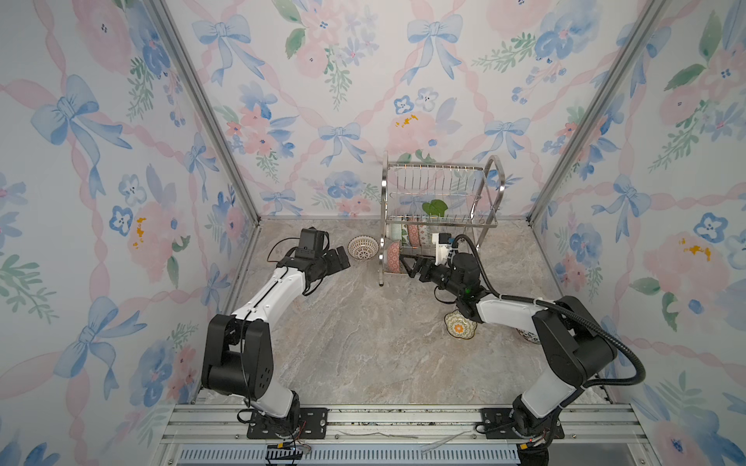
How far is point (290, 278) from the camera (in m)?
0.594
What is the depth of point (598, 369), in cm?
47.3
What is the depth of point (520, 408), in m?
0.671
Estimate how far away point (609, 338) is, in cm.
40.4
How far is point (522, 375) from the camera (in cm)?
83.9
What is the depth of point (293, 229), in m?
1.193
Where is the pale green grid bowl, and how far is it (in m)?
(396, 228), 1.017 m
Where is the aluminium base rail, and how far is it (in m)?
(423, 430), 0.751 m
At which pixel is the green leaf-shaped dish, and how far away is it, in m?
(437, 207), 0.874 m
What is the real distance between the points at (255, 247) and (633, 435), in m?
1.307
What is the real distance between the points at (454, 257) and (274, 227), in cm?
79.8
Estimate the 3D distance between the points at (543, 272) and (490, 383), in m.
0.478
